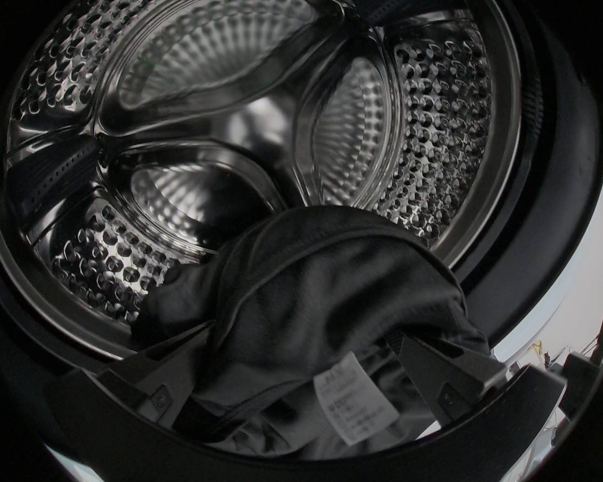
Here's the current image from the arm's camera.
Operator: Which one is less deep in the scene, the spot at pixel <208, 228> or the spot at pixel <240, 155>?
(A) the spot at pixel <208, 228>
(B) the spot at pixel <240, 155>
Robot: B
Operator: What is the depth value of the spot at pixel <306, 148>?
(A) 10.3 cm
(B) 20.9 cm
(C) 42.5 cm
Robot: B
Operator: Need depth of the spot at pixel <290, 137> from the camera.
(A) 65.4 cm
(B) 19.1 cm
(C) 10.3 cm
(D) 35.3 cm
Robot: B
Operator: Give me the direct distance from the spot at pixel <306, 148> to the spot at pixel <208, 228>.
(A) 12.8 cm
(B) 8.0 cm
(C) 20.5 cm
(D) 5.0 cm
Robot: C
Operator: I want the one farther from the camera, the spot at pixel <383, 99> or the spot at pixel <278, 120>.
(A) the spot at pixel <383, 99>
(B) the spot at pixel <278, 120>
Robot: A
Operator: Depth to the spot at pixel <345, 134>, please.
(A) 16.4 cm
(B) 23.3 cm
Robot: B
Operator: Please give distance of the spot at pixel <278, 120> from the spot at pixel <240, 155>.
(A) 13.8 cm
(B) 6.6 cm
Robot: B
